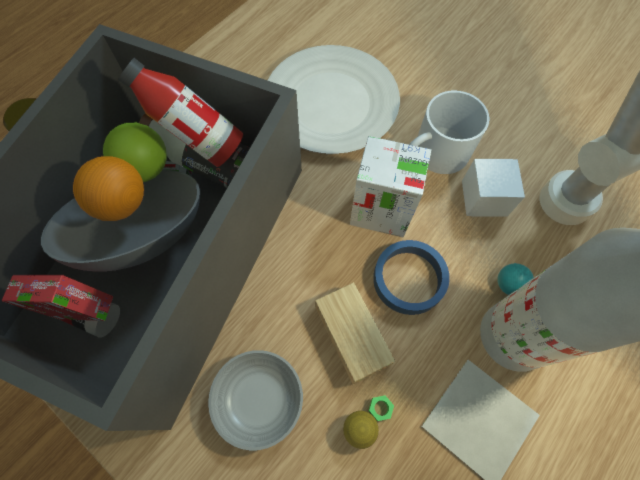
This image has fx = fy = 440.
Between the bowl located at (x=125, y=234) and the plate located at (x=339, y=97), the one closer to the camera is the bowl.
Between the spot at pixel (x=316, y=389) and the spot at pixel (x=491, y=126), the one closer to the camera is the spot at pixel (x=316, y=389).
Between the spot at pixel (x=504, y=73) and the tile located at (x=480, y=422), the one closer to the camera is the tile located at (x=480, y=422).
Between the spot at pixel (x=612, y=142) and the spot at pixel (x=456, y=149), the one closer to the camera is the spot at pixel (x=612, y=142).
